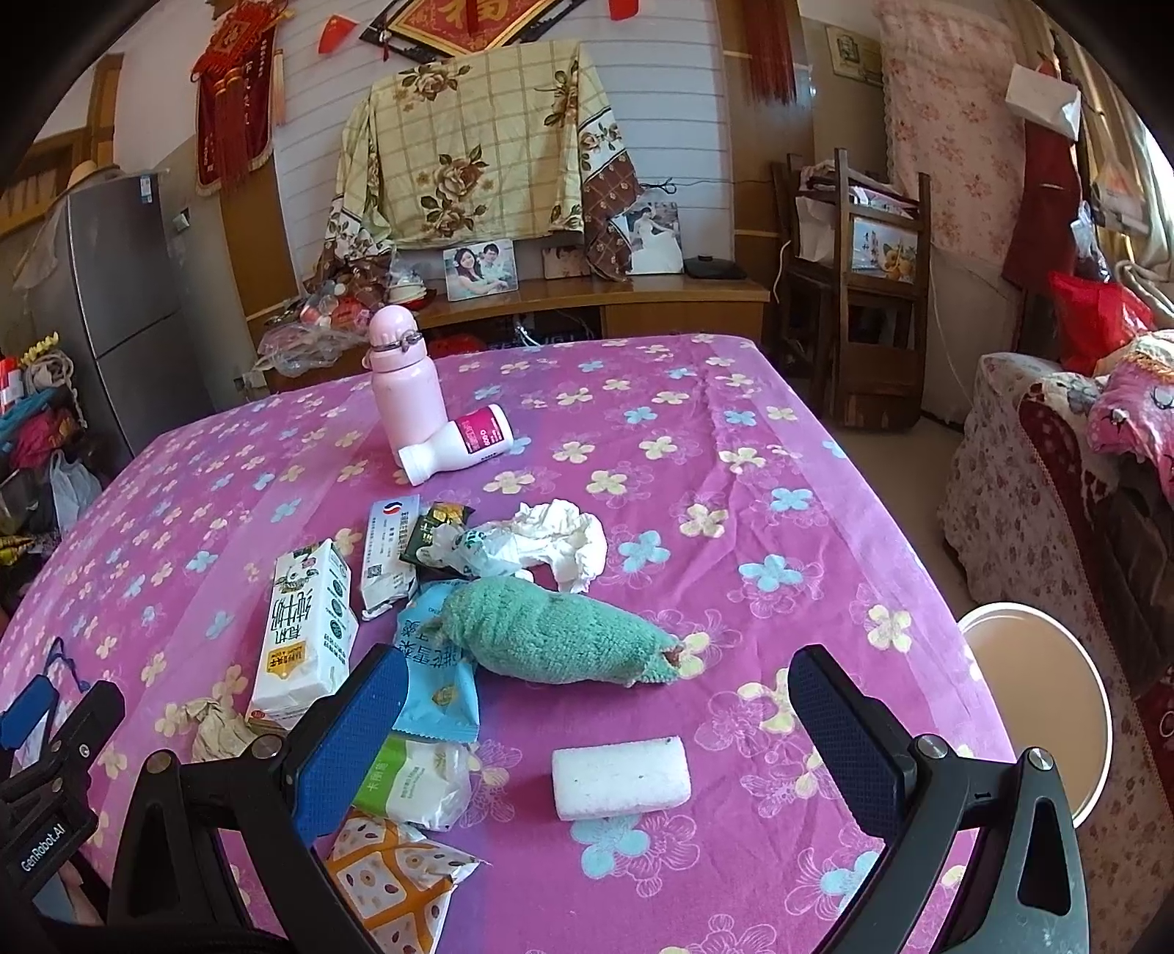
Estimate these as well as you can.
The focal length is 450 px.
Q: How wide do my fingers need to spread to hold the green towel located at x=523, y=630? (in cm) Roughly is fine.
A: 5 centimeters.
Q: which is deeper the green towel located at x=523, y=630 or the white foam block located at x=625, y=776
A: The green towel.
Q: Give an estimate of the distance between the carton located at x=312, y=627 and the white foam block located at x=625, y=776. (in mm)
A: 176 millimeters.
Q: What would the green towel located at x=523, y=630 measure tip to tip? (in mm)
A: 125 millimeters.
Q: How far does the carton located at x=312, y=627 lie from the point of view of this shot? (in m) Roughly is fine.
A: 0.21 meters.
